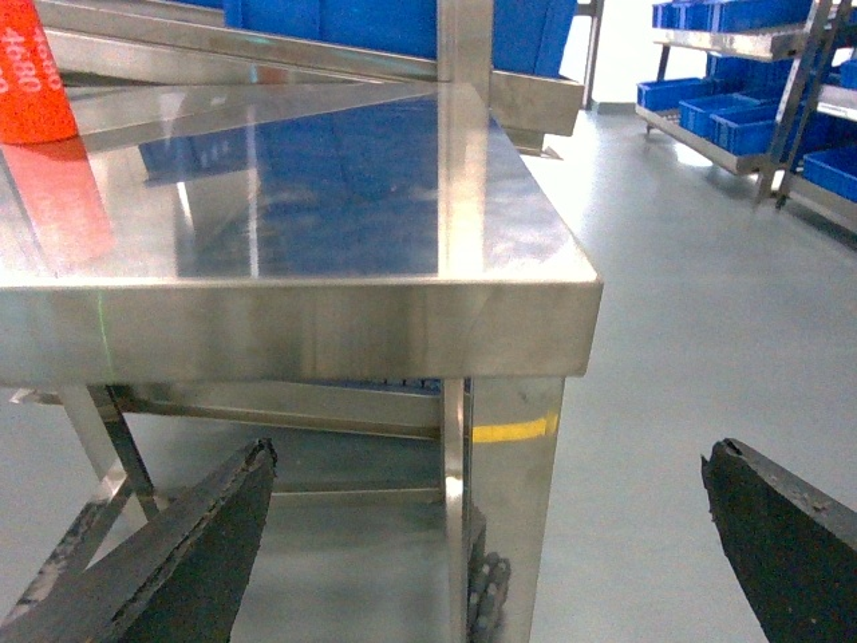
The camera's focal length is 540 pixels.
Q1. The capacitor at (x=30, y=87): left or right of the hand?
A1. Left

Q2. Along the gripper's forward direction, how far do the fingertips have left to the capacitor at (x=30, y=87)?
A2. 30.5 centimeters

